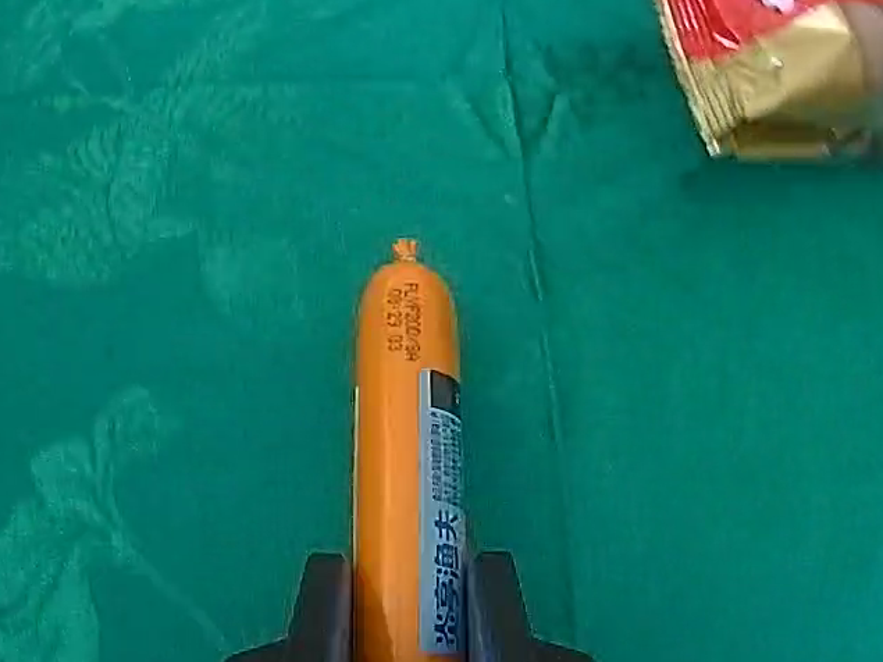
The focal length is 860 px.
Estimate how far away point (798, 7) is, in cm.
14.4
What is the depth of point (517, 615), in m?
0.097
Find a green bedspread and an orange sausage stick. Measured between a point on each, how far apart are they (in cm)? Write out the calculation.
Green bedspread: pixel (185, 71), depth: about 18.4 cm
Orange sausage stick: pixel (405, 516), depth: about 11.0 cm
Offset across the image: about 10.0 cm
Depth offset = 18.4 - 11.0 = 7.4 cm
Total distance = sqrt(offset across the image^2 + depth offset^2) = sqrt(10.0^2 + 7.4^2) = 12.4 cm
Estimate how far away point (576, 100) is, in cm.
18.8
